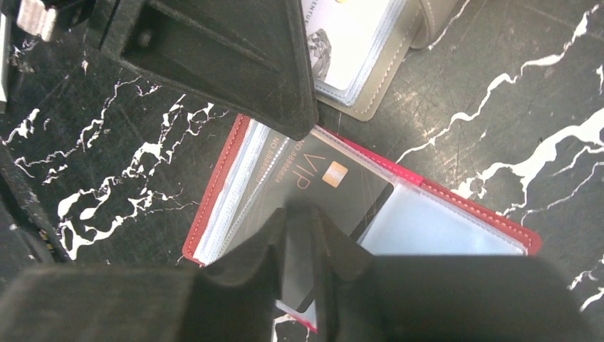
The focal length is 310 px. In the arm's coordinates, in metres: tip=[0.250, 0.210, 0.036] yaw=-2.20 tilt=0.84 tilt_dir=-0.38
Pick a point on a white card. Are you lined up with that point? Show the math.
White card: pixel (342, 21)
Going straight down, the gripper lands at: (292, 206)
Error right in the picture ≈ 0.027 m
Error up in the picture ≈ 0.089 m
Picture right, in the arm's axes = (cos(yaw), sin(yaw)) = (cos(-2.20), sin(-2.20)) = (-0.589, -0.808)
Picture up, in the arm's axes = (-sin(yaw), cos(yaw)) = (0.808, -0.589)
Move = error right × picture right + error up × picture up = 0.027 × (-0.589, -0.808) + 0.089 × (0.808, -0.589) = (0.056, -0.074) m
New position = tip + move = (0.250, 0.210) + (0.056, -0.074) = (0.306, 0.136) m
Length of the move = √(0.056² + (-0.074)²) = 0.093 m
Lined up (within 0.02 m)? 0.093 ≥ 0.02, so no
